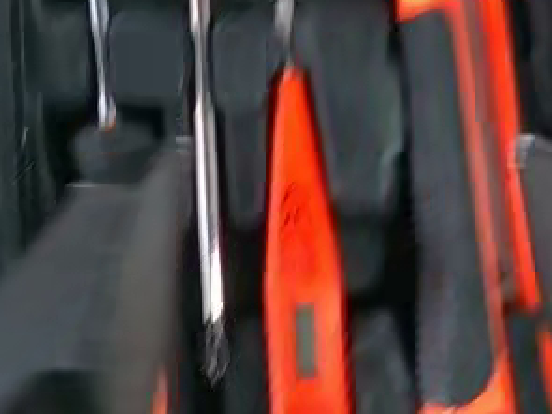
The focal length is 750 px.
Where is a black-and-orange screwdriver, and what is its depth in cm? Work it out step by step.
Position in the image: (302, 280)
Opposite edges: (267, 270), (342, 266)
Span in the image = sqrt((342 - 267)^2 + (270 - 266)^2) = 75 px
Physical span ≈ 1.7 cm
Depth = focal length * physical span / span in the image = 750 * 1.7 / 75 = 17.0 cm
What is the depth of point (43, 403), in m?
0.071
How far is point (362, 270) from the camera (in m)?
0.167
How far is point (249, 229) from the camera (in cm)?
16.8
